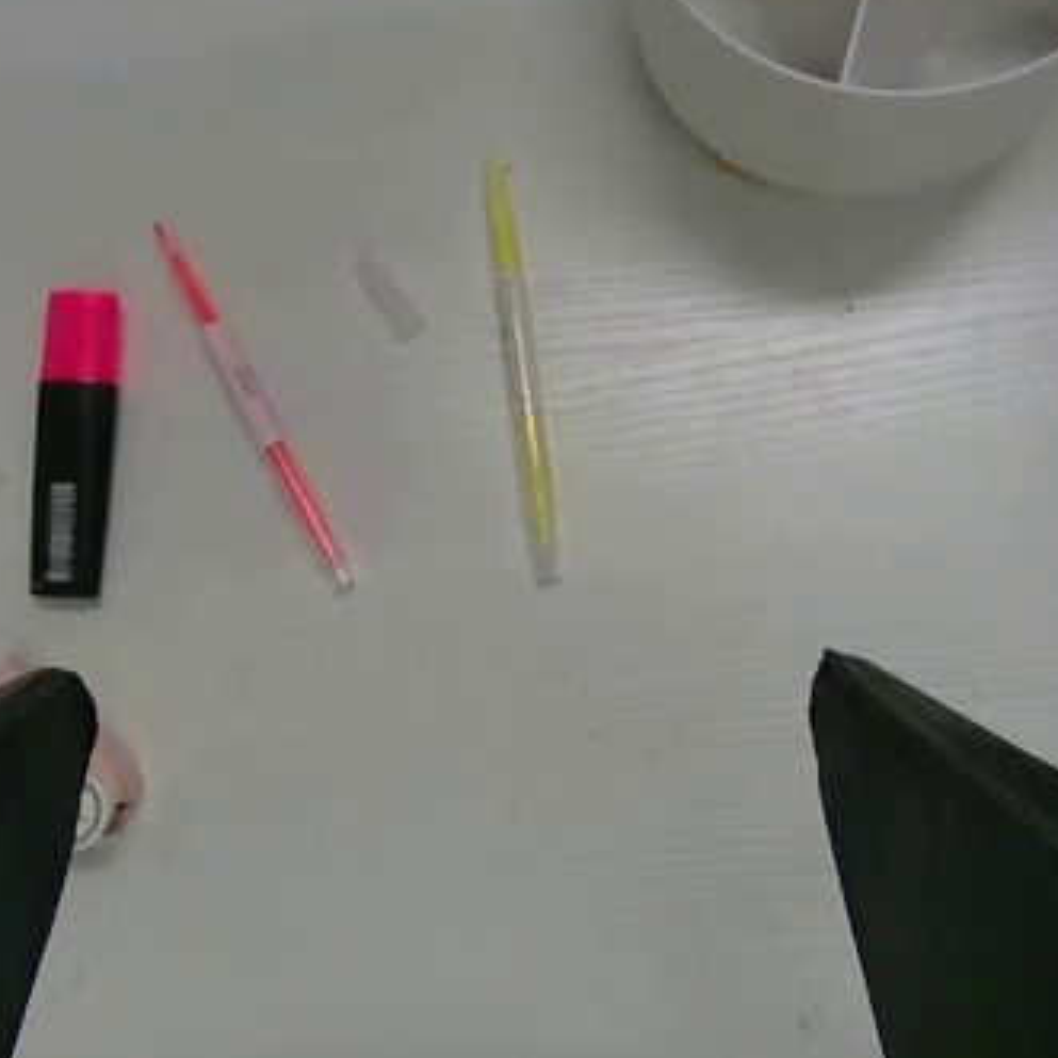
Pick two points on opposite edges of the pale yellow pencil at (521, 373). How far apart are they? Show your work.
True span: about 14.7 cm
Opposite edges: (492, 162), (550, 583)
Apparent span = sqrt((550 - 492)^2 + (583 - 162)^2) = 425 px
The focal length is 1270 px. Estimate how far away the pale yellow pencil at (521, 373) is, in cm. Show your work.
Depth = focal length * true span / apparent span = 1270 * 14.7 / 425 = 43.9 cm
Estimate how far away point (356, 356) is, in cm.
43.2
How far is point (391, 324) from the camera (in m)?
0.432
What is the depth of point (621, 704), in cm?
40.6
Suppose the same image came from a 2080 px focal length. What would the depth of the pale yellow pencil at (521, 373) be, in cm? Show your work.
Depth = focal length * true span / apparent span = 2080 * 14.7 / 425 = 71.9 cm
